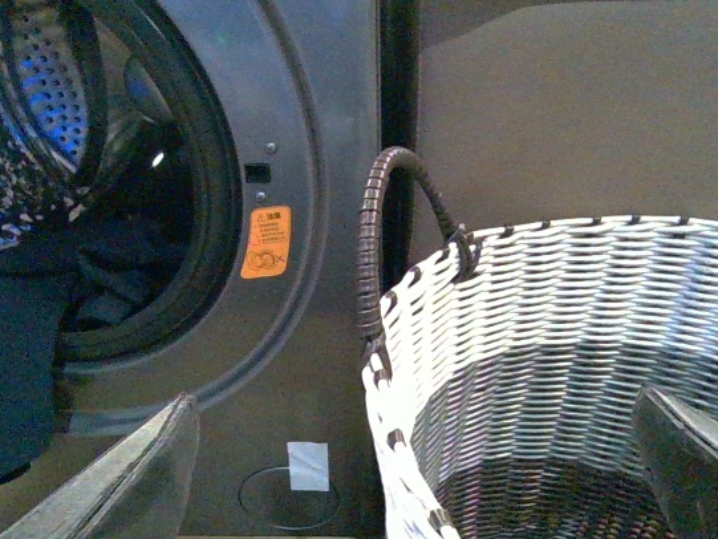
is the woven basket at <572, 343> closer than 20 cm to the camera
Reply YES or NO.
=> NO
How far does the woven basket at <572, 343> sit from pixel <437, 444>?
=> 14.8 cm
How far into the scene is pixel <673, 221>, counting from the camera?
=> 41.9 cm
Let me know whether pixel <544, 361> is farther from the camera than 21 cm. Reply YES or NO.
=> YES
Range to pixel <693, 436>?
=> 8.3 cm
Which object has the greater depth, pixel <607, 47> or pixel <437, 444>?
=> pixel <437, 444>
How far away from the viewer does pixel <431, 319> sit?
=> 36.3 cm
